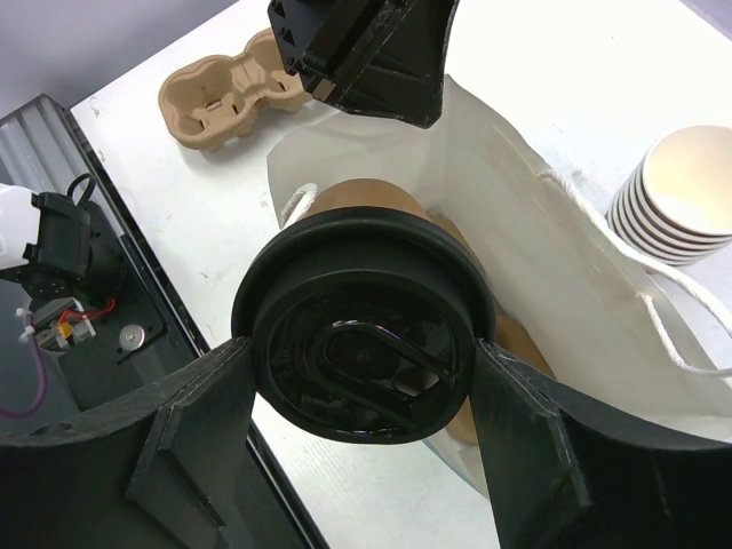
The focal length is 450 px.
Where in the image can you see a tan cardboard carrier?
[515, 344]

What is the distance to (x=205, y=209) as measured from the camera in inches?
21.18

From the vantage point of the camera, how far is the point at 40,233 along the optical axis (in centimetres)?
38.3

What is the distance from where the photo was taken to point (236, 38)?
23.83 inches

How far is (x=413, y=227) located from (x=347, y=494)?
38.2cm

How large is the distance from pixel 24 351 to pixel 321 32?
54.5cm

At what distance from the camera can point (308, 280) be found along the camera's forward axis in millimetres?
122

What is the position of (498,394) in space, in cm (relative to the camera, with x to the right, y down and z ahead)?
(3.5, 3.1, 11.7)

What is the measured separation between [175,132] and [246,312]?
43.5 centimetres

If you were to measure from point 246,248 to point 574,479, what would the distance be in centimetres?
47.9

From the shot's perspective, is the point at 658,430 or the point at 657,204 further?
the point at 657,204

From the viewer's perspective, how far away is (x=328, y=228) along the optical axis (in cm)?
13.0

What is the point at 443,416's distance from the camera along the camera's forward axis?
0.140m

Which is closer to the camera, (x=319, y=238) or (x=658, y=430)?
(x=658, y=430)

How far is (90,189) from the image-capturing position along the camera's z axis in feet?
1.716

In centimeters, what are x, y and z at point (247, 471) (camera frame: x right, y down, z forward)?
(-11.7, 20.0, 44.9)

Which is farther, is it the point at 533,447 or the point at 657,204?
the point at 657,204

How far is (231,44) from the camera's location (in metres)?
0.603

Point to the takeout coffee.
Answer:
[364, 287]
